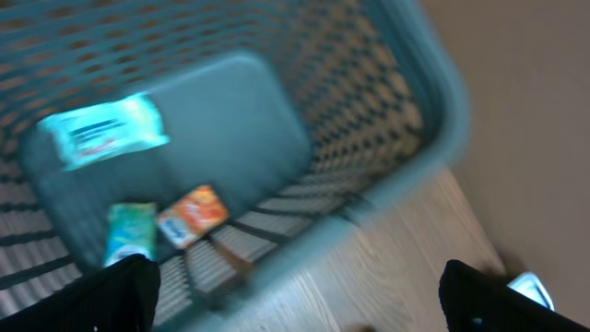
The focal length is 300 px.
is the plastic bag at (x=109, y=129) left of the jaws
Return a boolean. true
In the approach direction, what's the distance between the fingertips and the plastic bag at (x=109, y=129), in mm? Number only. 287
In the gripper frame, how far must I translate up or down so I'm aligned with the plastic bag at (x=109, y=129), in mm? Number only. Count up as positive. -51
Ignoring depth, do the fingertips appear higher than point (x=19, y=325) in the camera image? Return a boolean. true
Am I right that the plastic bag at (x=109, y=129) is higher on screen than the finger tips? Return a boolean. true
